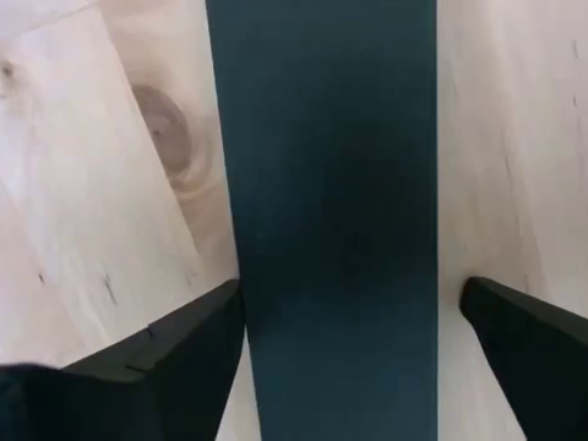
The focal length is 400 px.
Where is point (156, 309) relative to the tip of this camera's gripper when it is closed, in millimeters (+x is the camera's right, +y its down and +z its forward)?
(-56, 5, 3)

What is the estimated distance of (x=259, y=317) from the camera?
10.0cm

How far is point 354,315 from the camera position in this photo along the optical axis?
9.6cm

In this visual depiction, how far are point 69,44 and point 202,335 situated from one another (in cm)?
7.8

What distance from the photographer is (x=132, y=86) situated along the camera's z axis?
0.320ft

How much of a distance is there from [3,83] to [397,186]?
0.103m

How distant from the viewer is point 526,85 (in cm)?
8.0

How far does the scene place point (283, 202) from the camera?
0.093 meters

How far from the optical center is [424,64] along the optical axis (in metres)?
0.082

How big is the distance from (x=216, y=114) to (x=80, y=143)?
1.52 inches

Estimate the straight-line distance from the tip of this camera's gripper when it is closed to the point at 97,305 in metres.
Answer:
0.074

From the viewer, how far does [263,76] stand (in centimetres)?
8.8

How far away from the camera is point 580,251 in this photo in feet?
0.277

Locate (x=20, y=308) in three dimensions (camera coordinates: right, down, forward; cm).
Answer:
(-8.1, 2.6, 12.3)

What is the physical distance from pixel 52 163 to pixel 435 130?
0.319ft

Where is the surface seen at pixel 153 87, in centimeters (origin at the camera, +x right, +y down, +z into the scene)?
(-3.3, -3.1, 9.6)

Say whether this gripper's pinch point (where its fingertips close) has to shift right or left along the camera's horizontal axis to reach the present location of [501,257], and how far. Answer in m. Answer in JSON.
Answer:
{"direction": "right", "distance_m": 0.030}

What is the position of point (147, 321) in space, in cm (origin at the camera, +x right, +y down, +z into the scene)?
(-4.0, 2.8, 11.3)

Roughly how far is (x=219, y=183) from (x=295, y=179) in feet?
0.062

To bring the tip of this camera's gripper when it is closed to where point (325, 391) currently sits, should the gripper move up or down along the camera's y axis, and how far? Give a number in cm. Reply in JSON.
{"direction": "down", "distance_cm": 2.5}

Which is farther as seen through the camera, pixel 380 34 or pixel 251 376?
pixel 251 376

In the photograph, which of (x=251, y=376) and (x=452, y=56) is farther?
(x=251, y=376)

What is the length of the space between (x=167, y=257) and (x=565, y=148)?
98 millimetres

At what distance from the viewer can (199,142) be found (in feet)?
0.314
